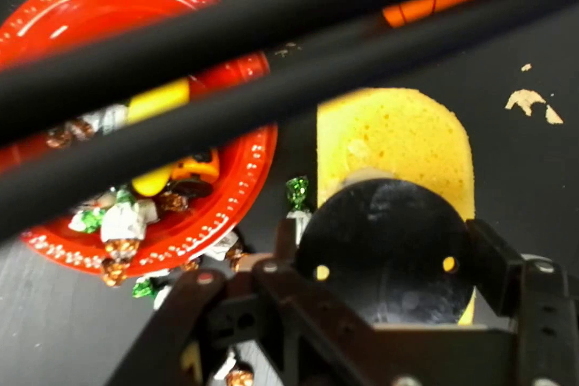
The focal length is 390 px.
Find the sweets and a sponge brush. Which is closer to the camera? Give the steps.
Sweets: pixel (297, 192), depth ≈ 26.2 cm
Sponge brush: pixel (400, 139), depth ≈ 16.8 cm
Depths: 16.8 < 26.2
Closer to the camera: sponge brush
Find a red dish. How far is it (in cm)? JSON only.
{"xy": [250, 171], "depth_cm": 21.7}
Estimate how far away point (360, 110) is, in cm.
16.8
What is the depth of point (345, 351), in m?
0.079
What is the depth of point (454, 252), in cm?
14.6
